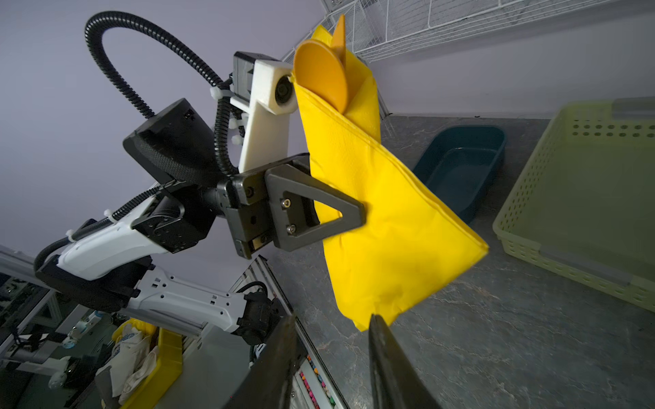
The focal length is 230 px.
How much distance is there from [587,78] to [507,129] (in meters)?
0.148

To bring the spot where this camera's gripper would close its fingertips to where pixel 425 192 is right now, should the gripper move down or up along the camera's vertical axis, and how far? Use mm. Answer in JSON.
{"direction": "up", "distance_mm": 53}

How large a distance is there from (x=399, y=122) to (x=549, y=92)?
40.9 centimetres

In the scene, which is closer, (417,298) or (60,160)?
(417,298)

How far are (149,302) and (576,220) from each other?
2.428ft

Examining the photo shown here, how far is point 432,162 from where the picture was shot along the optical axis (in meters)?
0.601

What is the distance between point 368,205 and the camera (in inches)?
6.13

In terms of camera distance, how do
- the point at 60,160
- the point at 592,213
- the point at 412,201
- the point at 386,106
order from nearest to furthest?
1. the point at 412,201
2. the point at 592,213
3. the point at 60,160
4. the point at 386,106

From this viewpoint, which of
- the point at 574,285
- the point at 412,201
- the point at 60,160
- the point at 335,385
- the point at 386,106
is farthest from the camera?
the point at 386,106

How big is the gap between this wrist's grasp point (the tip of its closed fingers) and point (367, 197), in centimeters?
8.3

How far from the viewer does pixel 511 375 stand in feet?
1.060

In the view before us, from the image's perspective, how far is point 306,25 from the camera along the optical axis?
72.6cm

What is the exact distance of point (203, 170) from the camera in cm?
20.7

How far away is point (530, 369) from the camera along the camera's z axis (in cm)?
31.6

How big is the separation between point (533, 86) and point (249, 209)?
2.242 feet

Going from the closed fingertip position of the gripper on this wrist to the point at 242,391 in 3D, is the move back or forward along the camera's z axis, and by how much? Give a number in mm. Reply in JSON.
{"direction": "back", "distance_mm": 35}

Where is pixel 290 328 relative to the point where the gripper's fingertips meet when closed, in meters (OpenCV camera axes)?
(-0.017, 0.004, 0.007)

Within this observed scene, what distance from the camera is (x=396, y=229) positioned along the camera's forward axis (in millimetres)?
142

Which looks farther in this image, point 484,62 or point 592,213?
point 484,62

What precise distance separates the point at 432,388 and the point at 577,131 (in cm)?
50.7

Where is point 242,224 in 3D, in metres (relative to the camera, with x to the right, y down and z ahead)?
(-0.067, 0.019, 0.174)

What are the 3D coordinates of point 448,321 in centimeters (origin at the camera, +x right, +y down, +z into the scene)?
(20.5, 20.4, 40.2)

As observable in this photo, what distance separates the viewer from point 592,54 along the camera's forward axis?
16.82 inches

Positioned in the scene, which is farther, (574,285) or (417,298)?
(574,285)

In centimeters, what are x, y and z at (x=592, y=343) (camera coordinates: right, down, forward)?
(34.1, 18.0, 30.0)

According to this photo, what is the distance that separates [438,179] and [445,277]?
20.27 inches

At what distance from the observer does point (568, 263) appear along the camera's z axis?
29.7 cm
